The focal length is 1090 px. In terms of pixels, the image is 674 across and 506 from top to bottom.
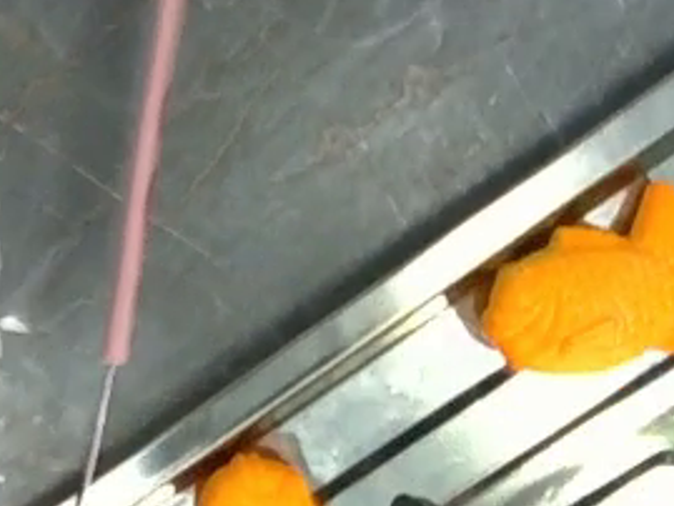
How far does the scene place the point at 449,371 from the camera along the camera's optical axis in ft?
0.96

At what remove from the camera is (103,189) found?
270 millimetres

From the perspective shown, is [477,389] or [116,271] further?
[477,389]

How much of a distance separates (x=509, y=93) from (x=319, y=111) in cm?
4.6

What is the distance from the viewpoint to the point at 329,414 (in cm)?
29.0

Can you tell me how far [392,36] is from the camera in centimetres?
27.8

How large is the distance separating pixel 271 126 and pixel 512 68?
0.06 meters

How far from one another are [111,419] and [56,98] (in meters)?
0.08

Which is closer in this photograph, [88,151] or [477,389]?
[88,151]

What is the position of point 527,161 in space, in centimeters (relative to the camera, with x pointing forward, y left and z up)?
(28.9, -4.5, 2.2)

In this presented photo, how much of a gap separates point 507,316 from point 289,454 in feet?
0.21

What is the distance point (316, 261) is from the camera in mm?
283

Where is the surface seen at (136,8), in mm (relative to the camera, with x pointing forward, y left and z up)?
(265, 48, 59)

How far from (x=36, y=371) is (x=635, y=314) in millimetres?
147

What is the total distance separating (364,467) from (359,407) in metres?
0.02

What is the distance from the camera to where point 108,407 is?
0.28 meters

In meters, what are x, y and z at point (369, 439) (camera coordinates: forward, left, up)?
(0.293, -0.008, -0.049)

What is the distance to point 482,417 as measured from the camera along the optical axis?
29.8cm

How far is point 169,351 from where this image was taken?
27.9cm

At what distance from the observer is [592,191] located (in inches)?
11.16
